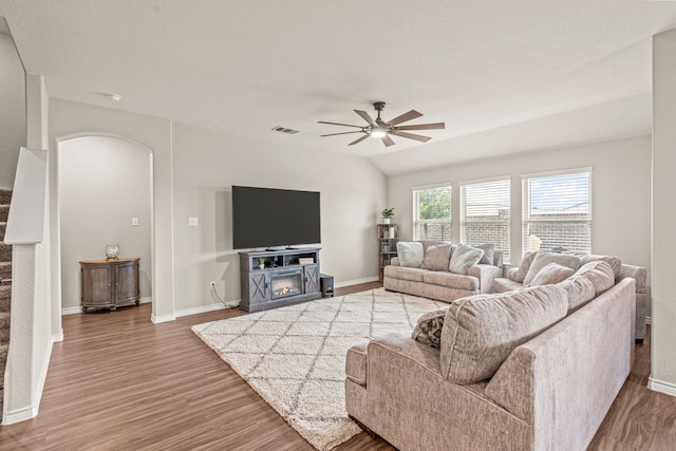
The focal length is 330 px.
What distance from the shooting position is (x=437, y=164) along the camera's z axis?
21.6 ft

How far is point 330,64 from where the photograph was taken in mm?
2938

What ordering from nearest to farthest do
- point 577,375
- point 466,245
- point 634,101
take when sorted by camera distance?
point 577,375 → point 634,101 → point 466,245

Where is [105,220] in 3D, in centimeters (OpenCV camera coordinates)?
(-370, -8, 529)

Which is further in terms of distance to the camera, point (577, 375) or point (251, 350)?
point (251, 350)

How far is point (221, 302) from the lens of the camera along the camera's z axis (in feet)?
16.6

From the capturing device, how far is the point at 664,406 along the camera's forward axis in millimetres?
2355

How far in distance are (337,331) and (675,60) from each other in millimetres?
3814

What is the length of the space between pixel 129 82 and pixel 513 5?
3406mm

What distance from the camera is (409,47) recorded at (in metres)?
2.65

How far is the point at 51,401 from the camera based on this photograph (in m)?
2.48

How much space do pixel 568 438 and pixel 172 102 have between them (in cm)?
450

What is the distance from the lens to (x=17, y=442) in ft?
6.66

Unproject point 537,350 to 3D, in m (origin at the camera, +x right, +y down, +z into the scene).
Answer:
(0.79, 0.50, 1.32)

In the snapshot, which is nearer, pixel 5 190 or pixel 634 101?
pixel 5 190

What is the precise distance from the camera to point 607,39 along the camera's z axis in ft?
8.41

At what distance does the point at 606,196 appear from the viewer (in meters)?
4.64

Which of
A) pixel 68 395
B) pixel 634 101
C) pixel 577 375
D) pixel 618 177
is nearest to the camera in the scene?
pixel 577 375

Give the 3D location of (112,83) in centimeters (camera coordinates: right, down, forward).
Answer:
(-225, -141, 333)

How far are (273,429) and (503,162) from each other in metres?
5.45

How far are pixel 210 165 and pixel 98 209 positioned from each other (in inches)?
77.8

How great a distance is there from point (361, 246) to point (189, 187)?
142 inches

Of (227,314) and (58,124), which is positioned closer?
(58,124)
